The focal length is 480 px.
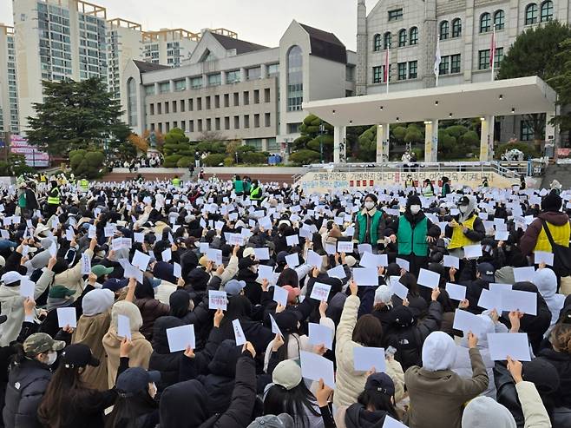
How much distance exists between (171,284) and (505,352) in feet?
12.9

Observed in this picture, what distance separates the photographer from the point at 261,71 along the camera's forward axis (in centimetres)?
5791

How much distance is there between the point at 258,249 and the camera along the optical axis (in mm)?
6367

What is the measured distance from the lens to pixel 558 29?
33719 mm

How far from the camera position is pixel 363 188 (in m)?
23.5

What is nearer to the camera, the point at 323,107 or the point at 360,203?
the point at 360,203

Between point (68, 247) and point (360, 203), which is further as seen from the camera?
point (360, 203)

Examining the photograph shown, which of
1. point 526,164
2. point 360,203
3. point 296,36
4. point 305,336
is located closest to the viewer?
point 305,336

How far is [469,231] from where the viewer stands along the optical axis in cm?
637

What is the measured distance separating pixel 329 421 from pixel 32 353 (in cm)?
193

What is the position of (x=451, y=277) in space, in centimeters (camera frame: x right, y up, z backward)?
(195, -74, -568)

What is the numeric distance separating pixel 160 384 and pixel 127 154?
47.2 metres

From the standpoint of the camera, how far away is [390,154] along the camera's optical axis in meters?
41.2

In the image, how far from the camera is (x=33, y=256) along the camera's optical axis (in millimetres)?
6543

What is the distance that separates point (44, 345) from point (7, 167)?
43122 mm

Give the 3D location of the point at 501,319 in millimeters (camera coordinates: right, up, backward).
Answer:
(2111, -1036, -4742)

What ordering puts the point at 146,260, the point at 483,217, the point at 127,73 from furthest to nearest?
1. the point at 127,73
2. the point at 483,217
3. the point at 146,260

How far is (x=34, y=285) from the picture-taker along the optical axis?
14.8ft

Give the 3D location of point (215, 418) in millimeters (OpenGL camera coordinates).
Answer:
(-377, -1101, -2615)

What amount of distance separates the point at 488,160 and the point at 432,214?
2145 centimetres

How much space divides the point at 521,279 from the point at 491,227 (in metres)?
3.66

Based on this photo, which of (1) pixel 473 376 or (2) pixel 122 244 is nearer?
(1) pixel 473 376

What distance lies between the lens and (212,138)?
60.8 m
